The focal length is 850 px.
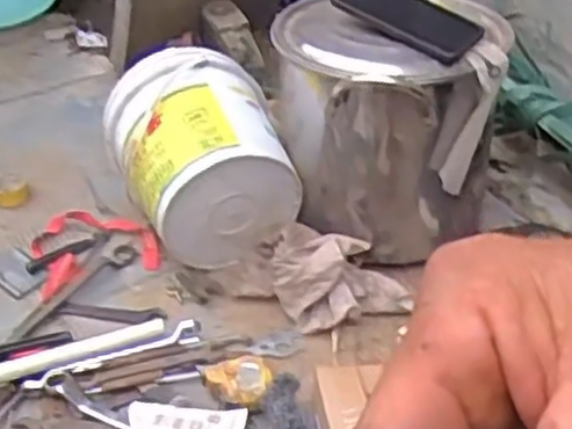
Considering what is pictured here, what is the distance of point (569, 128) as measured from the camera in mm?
1099

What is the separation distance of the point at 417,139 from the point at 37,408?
21.88 inches

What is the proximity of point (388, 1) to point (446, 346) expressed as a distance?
0.868 m

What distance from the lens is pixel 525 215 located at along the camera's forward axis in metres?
1.166

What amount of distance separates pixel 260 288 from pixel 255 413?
18.9cm

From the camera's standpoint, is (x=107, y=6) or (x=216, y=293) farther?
(x=107, y=6)

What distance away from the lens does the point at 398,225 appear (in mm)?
1161

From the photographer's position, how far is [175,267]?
1039mm

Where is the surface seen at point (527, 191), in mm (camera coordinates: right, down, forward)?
(341, -32, 1186)

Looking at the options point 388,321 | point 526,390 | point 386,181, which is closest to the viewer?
point 526,390

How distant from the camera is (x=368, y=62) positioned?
907 millimetres

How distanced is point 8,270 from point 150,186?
0.735 feet

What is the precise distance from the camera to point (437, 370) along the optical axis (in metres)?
0.165

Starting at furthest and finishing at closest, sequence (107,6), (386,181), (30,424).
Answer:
(107,6)
(386,181)
(30,424)

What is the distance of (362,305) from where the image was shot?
3.161ft

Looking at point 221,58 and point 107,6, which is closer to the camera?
point 221,58

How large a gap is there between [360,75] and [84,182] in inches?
17.95

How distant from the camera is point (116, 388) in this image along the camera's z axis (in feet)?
2.857

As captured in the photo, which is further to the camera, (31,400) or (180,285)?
(180,285)

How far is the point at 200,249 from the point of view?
100.8 centimetres

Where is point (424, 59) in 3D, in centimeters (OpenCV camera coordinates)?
(14.8, -16.5, 91.2)

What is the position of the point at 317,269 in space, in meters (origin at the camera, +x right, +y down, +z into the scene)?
(0.035, 0.061, 0.941)

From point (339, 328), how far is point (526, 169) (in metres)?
0.483
